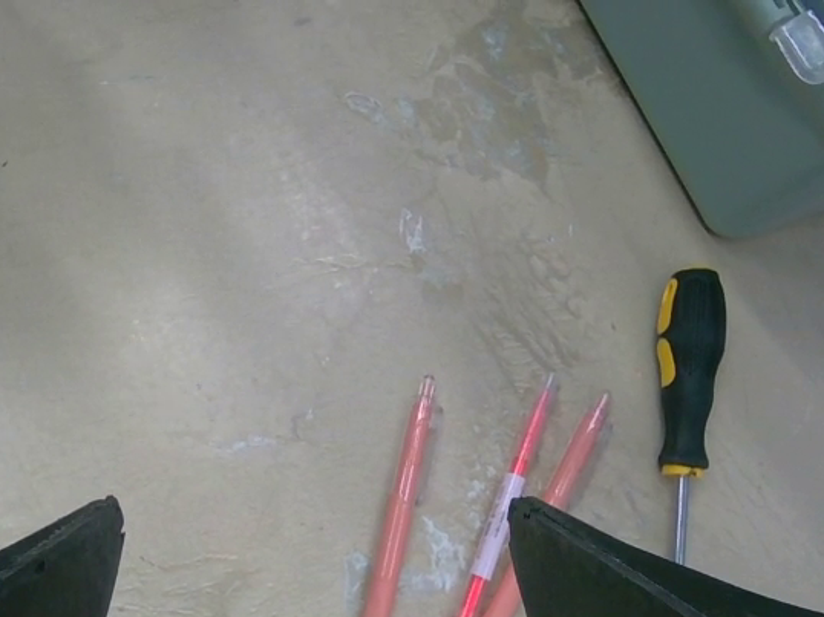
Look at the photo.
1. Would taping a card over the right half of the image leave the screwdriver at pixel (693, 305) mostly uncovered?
no
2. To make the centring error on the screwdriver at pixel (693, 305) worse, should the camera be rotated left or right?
left
